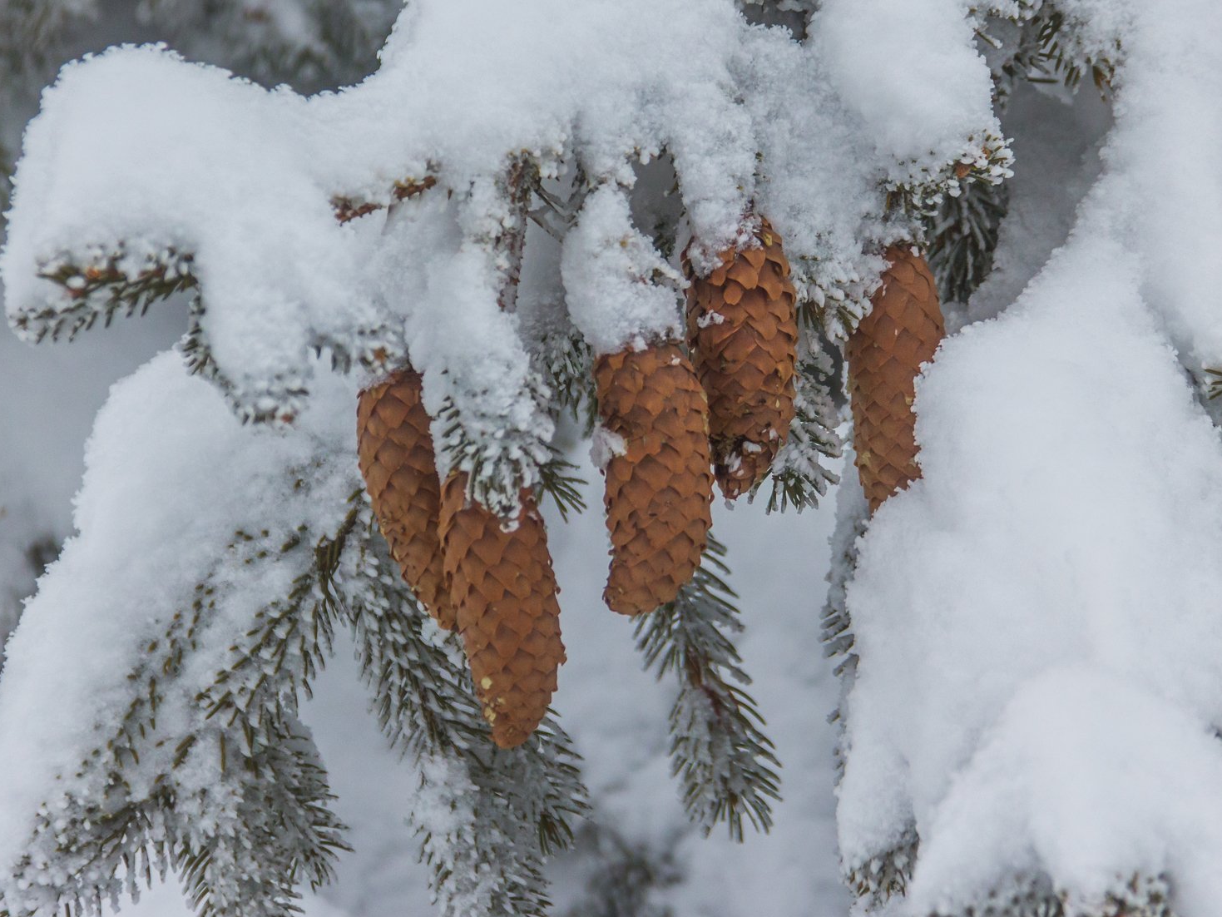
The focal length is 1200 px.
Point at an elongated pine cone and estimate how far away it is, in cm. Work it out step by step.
Location: (746, 357)
Edge pixels: (743, 492), (764, 219)
Size in the image = √((764 − 743)² + (492 − 219)²) = 274 px
True size ≈ 11.5 cm
Depth = focal length × true size / size in the image = 1200 × 11.5 / 274 = 50.4 cm
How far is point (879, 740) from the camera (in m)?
0.54
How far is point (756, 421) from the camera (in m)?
0.51
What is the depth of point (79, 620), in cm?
58.5
